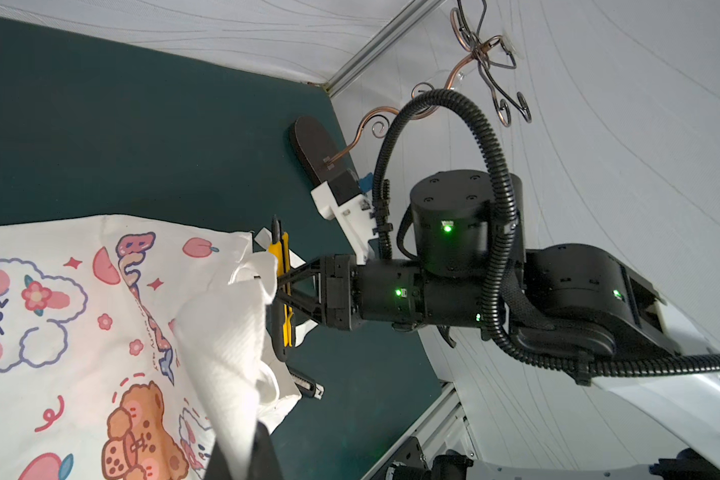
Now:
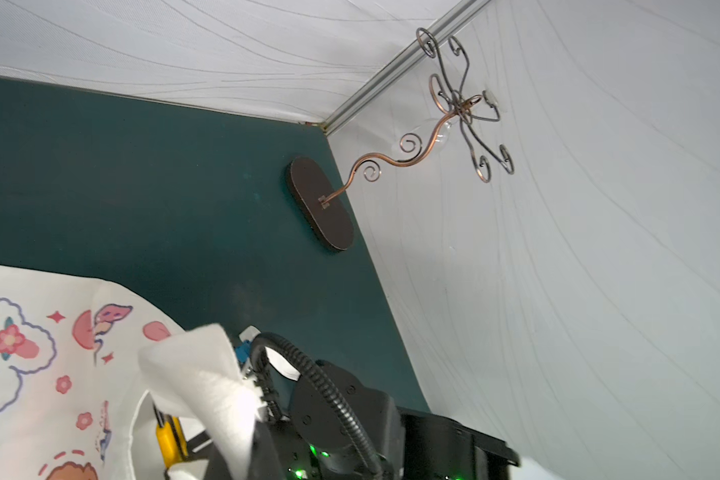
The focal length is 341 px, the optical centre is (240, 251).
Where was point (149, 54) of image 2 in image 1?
out of view
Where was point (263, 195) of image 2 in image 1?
[268, 154]
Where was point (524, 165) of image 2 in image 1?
[538, 115]
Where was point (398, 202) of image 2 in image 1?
[405, 164]
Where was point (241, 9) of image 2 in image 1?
out of view
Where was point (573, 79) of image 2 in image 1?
[593, 21]
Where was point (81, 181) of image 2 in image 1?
[78, 130]
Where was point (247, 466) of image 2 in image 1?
on the gripper
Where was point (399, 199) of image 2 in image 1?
[405, 160]
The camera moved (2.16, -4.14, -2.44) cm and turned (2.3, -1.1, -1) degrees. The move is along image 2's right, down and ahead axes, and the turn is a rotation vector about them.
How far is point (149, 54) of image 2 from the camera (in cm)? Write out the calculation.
Same point in image 1: out of view, so can't triangulate
Estimated depth ≈ 52.9 cm
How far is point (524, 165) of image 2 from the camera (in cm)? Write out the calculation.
Same point in image 1: (538, 115)
Lens distortion: small, but non-square pixels can throw off triangulation
Estimated depth ≈ 61.8 cm
